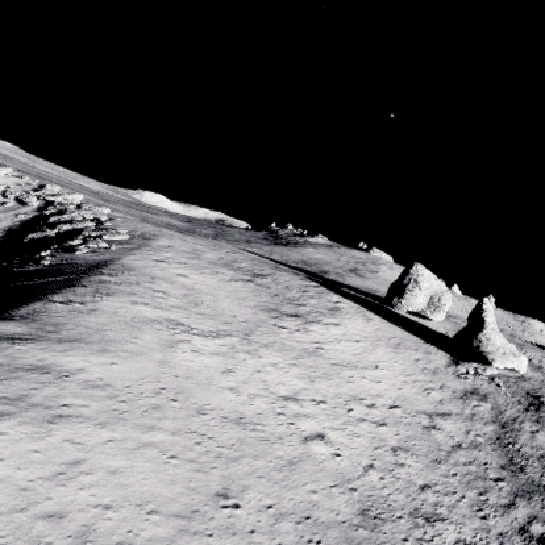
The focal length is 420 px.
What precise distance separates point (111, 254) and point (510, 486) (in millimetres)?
31905

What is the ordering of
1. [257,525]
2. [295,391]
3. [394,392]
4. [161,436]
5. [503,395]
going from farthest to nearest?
1. [503,395]
2. [394,392]
3. [295,391]
4. [161,436]
5. [257,525]

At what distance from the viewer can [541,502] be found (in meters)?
21.3

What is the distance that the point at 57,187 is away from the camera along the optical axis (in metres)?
55.0

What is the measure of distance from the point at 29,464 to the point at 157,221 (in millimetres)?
55446

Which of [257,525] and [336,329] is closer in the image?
[257,525]

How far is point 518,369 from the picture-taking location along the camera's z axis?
38180mm

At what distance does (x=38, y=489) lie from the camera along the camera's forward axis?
11.6m

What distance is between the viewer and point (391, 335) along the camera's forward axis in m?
40.1

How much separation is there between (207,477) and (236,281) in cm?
2486

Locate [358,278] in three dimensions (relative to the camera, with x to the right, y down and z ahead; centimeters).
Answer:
(1605, 137, 7627)

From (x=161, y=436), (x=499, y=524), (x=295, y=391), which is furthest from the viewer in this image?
(x=295, y=391)

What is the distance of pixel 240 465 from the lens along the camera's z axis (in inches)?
649

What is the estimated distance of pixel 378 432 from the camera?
76.8 ft

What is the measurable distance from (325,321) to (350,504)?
21.2 meters

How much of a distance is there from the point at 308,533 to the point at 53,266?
25.4 m

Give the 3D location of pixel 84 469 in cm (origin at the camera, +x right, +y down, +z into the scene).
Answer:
(-563, 602, 1295)

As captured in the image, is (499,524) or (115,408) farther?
(499,524)

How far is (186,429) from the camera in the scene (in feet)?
56.1

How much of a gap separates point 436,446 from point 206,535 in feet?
54.4

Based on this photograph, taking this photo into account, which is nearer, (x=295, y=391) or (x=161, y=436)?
(x=161, y=436)

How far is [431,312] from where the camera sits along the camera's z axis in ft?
163

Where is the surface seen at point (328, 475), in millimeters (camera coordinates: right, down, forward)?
(2533, 9086, 18196)
